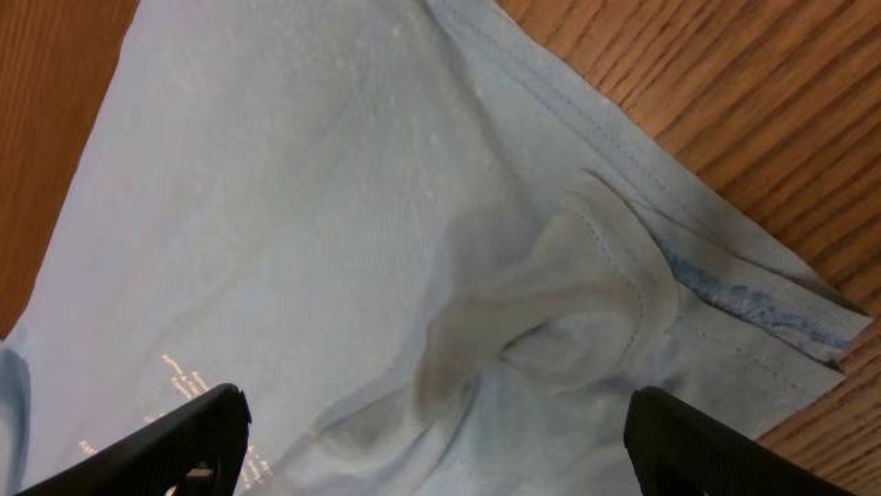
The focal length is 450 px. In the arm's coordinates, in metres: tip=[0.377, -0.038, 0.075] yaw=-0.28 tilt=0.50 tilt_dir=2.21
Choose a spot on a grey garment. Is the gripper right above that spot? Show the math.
Grey garment: pixel (340, 145)
Where the gripper would land: (526, 311)
Gap right in the picture: about -0.086 m
Gap up in the picture: about 0.066 m
Picture right, in the arm's axes = (cos(yaw), sin(yaw)) = (cos(-0.28), sin(-0.28)) = (0.961, -0.276)
Picture up, in the arm's axes = (-sin(yaw), cos(yaw)) = (0.276, 0.961)
Move = gap right * picture right + gap up * picture up = -0.086 * (0.961, -0.276) + 0.066 * (0.276, 0.961) = (-0.064, 0.087) m
New position = tip + move = (0.377, -0.038) + (-0.064, 0.087) = (0.313, 0.049) m
Distance to move = sqrt((-0.064)^2 + 0.087^2) = 0.108 m
Lined up (within 0.02 m)? 0.108 >= 0.02, so no
